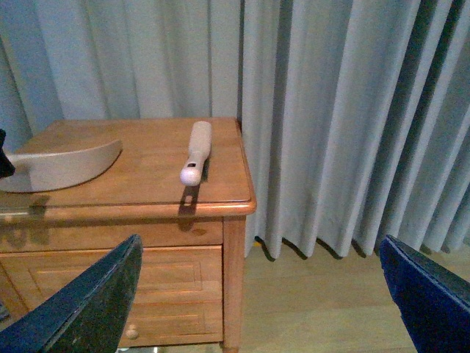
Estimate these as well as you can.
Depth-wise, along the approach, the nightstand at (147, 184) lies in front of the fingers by 35.1cm.
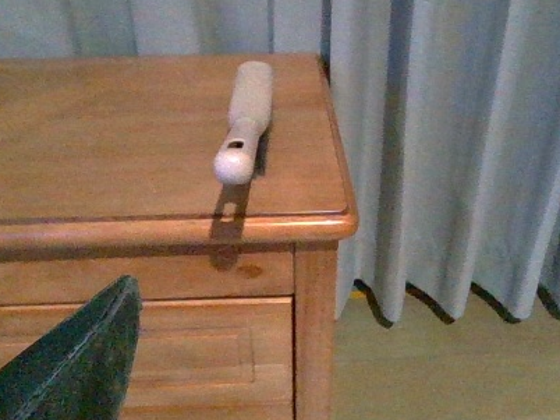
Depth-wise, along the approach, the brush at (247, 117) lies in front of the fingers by 33.1cm.
